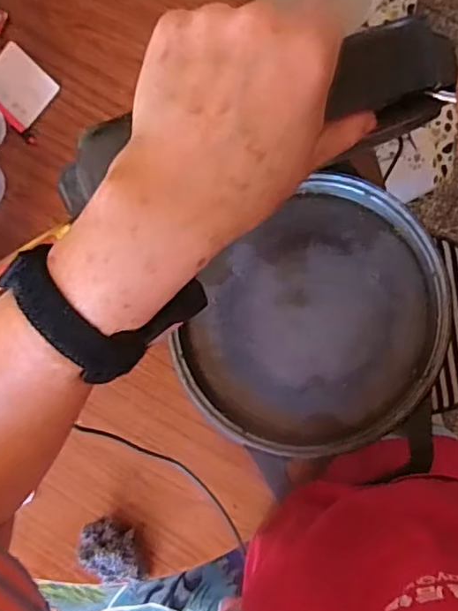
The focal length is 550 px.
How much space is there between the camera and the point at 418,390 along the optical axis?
2.077 feet

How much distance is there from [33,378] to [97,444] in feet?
1.75

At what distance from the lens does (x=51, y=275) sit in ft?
0.84

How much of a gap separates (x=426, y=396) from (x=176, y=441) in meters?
0.34

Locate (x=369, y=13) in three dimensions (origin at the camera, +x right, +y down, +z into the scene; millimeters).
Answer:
(256, -504, 1067)

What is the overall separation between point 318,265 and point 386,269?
8.4cm

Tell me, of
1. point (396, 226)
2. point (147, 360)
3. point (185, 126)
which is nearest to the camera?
point (185, 126)

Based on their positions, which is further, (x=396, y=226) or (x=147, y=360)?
(x=147, y=360)

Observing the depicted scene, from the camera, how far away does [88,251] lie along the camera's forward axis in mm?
251

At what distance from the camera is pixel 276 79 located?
0.25 m

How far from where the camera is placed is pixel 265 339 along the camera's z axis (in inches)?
27.19

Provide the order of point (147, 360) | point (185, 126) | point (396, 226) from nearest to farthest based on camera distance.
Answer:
point (185, 126) → point (396, 226) → point (147, 360)

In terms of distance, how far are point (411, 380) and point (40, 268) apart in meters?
0.50

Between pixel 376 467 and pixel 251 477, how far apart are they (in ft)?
0.60

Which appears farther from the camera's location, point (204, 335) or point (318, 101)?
point (204, 335)

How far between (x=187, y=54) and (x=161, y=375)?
0.53 metres

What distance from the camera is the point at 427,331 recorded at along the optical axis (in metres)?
0.65

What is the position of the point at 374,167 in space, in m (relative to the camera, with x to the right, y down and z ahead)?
(0.193, -0.172, 0.745)

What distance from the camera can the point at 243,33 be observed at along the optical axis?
9.93 inches

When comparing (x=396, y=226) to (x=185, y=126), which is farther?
(x=396, y=226)

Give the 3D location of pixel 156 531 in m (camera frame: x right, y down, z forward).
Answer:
(-0.102, 0.322, 0.737)

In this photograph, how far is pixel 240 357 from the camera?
0.69 meters

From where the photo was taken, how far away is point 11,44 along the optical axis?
844 mm
